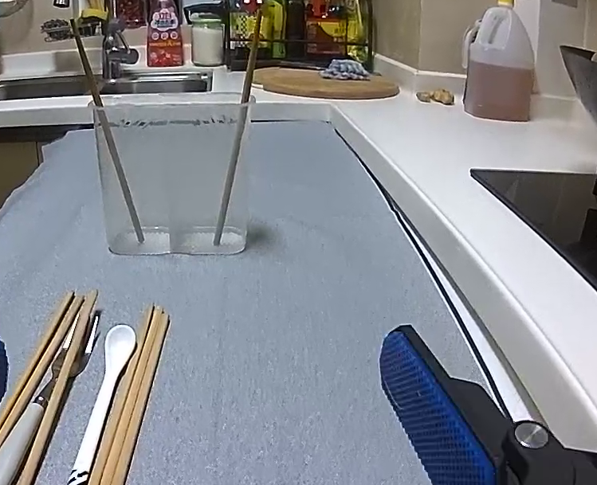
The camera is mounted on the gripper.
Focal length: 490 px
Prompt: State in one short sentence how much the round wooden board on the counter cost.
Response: I can't tell the board's price from a photo.

Prompt: I need to know which of the white-handled fork at (33, 408) and the spot at (395, 23) is farther from the camera. Answer in a sentence.
Response: The more distant is the spot at (395, 23).

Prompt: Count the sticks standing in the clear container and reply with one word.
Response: Two

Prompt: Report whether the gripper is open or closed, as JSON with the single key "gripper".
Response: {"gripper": "open"}

